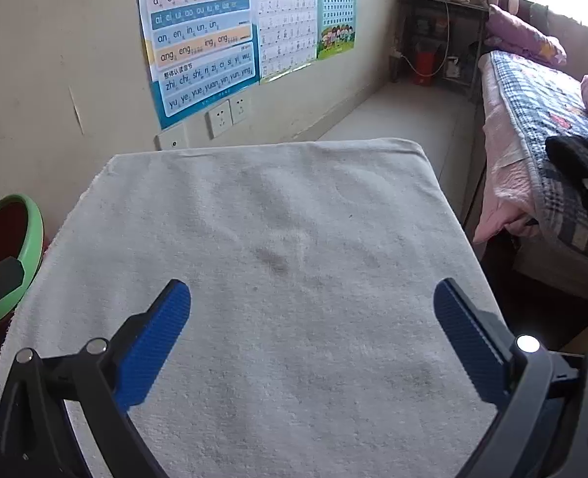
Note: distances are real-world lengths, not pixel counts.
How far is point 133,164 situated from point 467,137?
162.3cm

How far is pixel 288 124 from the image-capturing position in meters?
1.141

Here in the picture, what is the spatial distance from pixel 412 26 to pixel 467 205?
72.47 inches

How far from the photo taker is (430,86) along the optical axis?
1.940 m

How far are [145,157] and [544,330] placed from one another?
79.6 cm

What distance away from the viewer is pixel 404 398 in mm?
206

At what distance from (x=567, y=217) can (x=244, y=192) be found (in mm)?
444

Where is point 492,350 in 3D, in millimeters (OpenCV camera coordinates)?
(53, 33, 65)

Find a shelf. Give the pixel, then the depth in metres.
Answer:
(442,39), 1.724 metres

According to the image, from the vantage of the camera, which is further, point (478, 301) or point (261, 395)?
point (478, 301)

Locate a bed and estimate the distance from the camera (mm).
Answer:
(530,102), 541 mm

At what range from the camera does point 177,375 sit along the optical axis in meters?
0.226

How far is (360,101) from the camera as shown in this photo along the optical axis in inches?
65.65

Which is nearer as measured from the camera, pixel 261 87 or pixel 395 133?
pixel 261 87

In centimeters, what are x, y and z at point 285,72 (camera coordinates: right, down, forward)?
(-3.8, -60.1, 97.1)

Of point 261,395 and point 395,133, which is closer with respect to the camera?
point 261,395

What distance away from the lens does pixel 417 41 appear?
71.11 inches

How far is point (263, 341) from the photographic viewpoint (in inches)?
9.86

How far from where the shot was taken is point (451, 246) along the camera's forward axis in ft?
1.019
